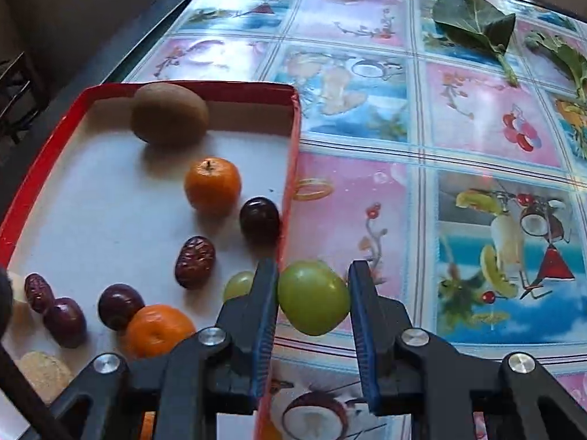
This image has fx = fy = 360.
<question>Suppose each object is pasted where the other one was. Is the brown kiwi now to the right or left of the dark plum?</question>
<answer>right</answer>
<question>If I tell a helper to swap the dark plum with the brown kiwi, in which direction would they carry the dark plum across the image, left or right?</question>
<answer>left</answer>
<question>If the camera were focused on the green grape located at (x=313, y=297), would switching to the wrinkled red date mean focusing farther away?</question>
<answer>yes</answer>
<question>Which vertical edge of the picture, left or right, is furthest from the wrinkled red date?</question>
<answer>right</answer>
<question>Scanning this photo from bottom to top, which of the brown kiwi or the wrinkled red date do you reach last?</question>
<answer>the brown kiwi</answer>
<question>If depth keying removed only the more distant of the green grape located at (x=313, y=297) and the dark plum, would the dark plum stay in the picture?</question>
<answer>no</answer>
